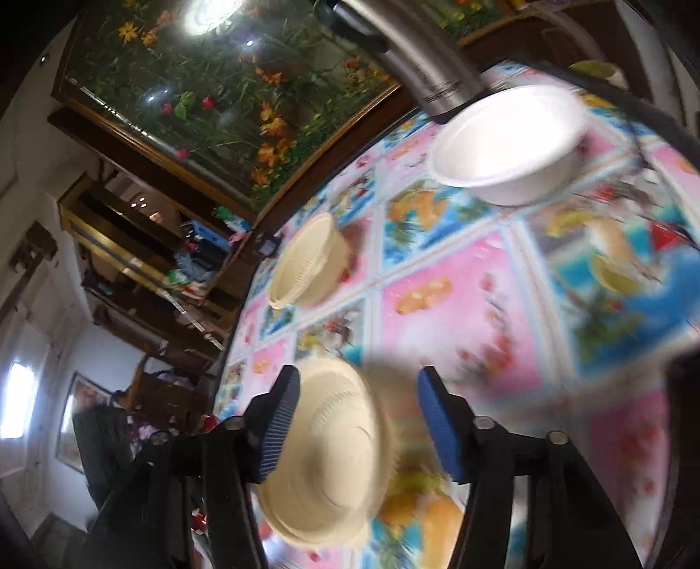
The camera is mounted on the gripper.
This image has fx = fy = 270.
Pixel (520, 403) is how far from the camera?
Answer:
12.2 centimeters
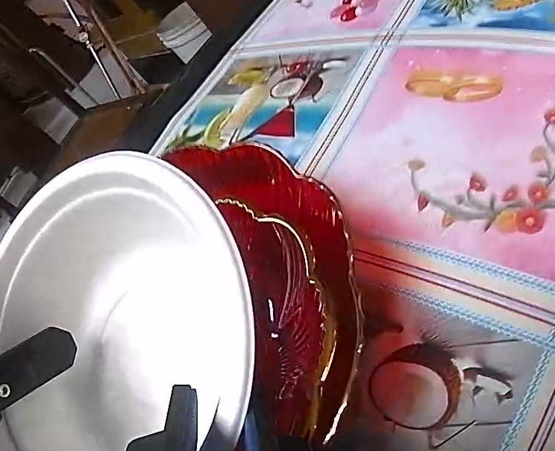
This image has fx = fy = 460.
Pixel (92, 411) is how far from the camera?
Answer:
16.5 centimeters
